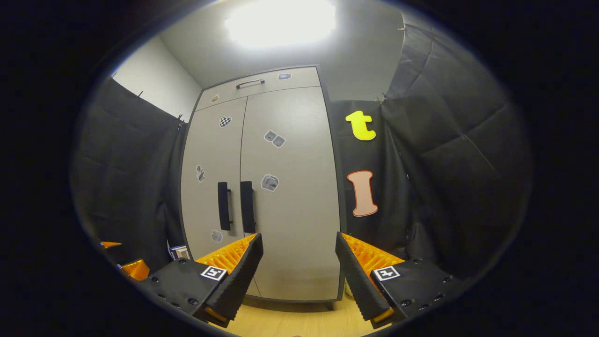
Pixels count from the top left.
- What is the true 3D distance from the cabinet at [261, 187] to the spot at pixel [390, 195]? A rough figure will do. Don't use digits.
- Eight hundred fifty millimetres.
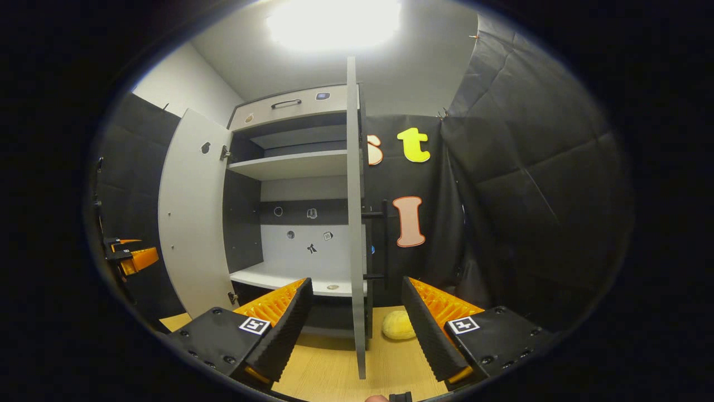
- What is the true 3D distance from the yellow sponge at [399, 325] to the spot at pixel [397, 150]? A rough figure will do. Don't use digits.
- One thousand sixty-seven millimetres.
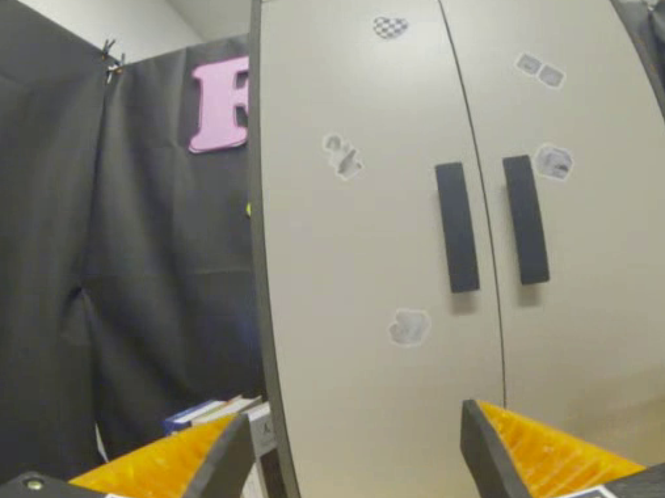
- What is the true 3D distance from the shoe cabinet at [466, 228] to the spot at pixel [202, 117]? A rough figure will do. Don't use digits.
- Nine hundred fifty-one millimetres.
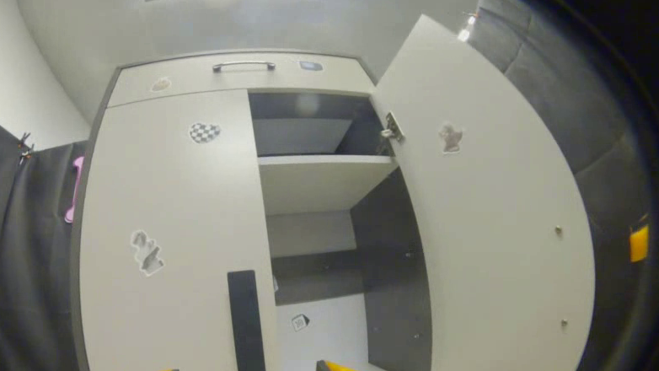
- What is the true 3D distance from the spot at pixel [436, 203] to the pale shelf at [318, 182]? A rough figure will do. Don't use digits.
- Two hundred eighteen millimetres.
